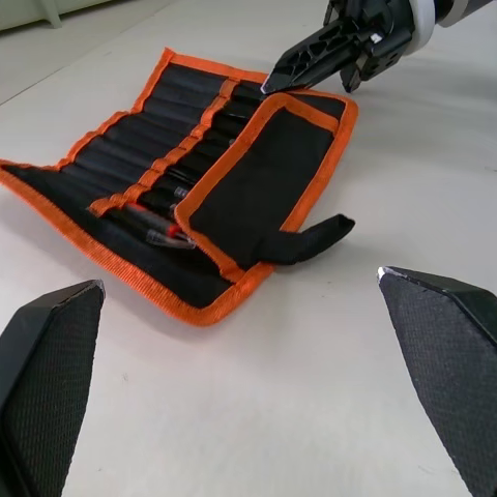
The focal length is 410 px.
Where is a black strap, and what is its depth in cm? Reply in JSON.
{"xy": [284, 247], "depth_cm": 20.3}
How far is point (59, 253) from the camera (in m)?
0.197
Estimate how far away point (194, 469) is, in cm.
13.4
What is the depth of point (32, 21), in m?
0.431
